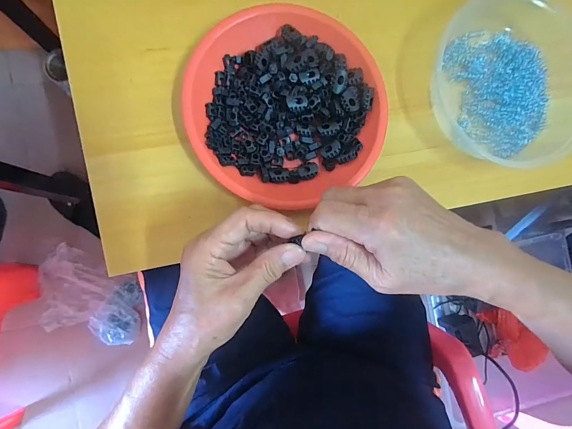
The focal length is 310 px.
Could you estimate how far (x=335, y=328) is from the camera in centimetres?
43.2

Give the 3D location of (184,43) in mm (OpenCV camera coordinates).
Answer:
(-101, -172, 329)

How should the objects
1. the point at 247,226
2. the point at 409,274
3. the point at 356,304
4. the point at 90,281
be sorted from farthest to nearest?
the point at 90,281 > the point at 356,304 > the point at 247,226 > the point at 409,274

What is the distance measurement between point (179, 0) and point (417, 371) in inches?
20.46

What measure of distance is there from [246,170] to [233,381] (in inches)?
11.37

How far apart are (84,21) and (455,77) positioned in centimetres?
38.8

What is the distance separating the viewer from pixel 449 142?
343 millimetres

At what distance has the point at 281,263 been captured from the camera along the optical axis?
0.749 ft

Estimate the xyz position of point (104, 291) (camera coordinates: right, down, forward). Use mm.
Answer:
(-438, 190, 766)

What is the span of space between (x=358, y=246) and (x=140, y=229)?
8.54 inches

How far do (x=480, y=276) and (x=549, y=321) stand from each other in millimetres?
71

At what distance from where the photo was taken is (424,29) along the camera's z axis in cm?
34.9

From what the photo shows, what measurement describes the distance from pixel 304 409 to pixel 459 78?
1.397 feet

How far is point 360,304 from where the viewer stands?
0.44m

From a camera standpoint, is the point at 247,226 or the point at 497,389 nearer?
the point at 247,226

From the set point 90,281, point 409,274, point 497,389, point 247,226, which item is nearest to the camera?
point 409,274

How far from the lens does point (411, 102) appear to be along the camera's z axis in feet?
1.14

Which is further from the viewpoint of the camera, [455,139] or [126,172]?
[455,139]

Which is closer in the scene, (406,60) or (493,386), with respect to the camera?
(406,60)

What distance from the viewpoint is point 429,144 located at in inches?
13.64

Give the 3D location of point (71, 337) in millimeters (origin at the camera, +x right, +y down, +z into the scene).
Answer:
(-740, 430, 1089)

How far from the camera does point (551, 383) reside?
0.52 metres

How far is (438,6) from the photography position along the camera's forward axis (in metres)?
0.35
